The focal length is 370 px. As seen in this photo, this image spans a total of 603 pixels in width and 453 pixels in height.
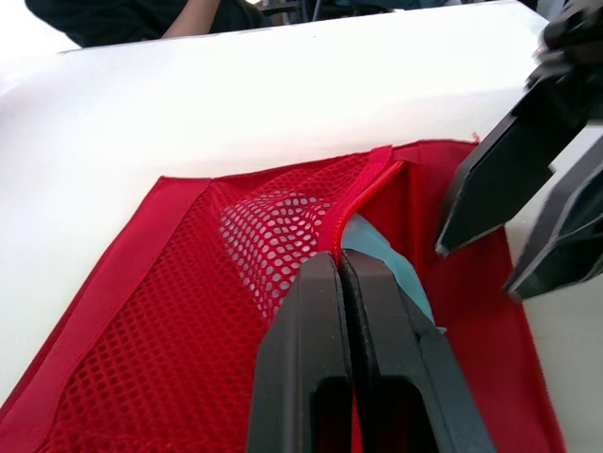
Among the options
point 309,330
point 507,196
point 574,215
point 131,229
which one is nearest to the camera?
point 309,330

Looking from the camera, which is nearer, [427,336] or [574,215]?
[427,336]

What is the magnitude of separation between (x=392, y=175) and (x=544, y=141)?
5.5cm

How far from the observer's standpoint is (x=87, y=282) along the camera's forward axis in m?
0.174

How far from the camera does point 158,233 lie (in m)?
0.176

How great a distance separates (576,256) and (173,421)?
0.401ft

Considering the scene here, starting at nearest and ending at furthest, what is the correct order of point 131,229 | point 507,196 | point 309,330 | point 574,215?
point 309,330, point 574,215, point 507,196, point 131,229

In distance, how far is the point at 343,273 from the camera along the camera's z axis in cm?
8.3

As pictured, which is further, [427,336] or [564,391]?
[564,391]

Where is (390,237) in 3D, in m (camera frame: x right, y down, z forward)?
(0.034, 0.004, 0.144)

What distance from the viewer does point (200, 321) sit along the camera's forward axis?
13.2 cm

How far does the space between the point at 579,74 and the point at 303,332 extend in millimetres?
127

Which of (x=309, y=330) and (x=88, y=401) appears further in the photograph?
(x=88, y=401)

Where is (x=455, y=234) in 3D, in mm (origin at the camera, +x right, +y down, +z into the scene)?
(54, 3, 129)

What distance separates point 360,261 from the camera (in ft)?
0.272

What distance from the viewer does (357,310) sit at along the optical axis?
0.068m

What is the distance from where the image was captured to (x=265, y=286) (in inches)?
4.87

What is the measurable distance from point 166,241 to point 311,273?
0.110m

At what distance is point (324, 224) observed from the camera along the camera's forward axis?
0.410 ft

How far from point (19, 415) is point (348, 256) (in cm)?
11.5

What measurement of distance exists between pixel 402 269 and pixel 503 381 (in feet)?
0.151

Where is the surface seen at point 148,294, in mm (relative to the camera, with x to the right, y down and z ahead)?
(-59, 26, 143)

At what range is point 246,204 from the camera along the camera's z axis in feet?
0.530
